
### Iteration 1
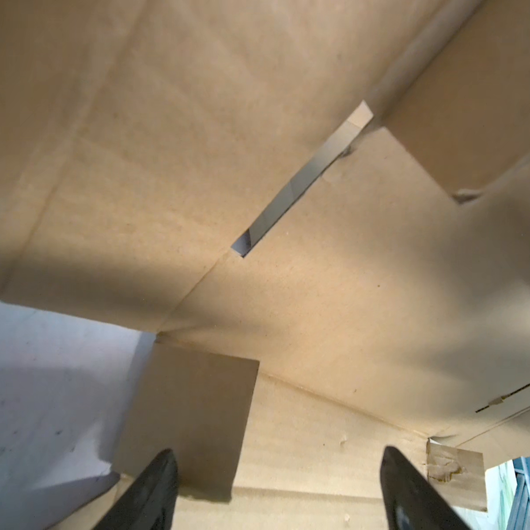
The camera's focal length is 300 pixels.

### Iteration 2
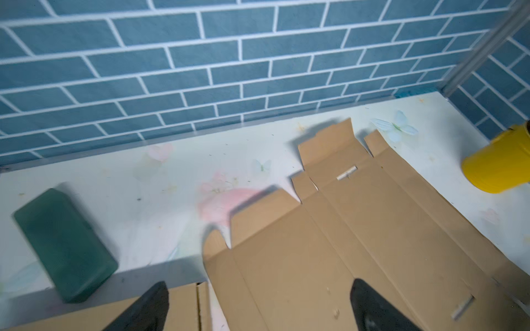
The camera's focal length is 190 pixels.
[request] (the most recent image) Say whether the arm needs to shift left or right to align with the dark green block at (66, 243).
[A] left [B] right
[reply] [A]

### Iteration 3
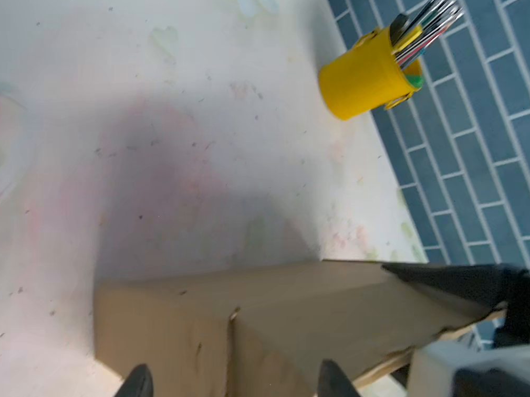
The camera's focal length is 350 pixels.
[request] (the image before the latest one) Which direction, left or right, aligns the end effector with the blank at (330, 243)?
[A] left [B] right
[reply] [B]

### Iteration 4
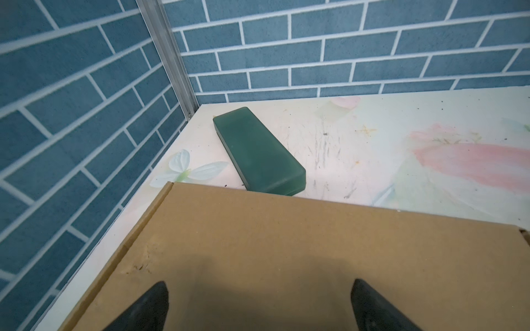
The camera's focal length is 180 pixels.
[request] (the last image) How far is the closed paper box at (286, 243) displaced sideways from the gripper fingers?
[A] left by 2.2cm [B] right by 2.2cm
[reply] [B]
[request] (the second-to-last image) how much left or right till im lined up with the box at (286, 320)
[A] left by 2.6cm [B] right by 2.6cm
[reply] [B]
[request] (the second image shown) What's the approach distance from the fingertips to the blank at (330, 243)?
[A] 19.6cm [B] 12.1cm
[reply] [A]
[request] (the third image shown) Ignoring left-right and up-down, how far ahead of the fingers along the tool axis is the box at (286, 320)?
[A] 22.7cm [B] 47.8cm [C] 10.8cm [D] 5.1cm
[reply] [D]
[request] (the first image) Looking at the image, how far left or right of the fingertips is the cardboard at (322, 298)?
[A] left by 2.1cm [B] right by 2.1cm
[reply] [B]
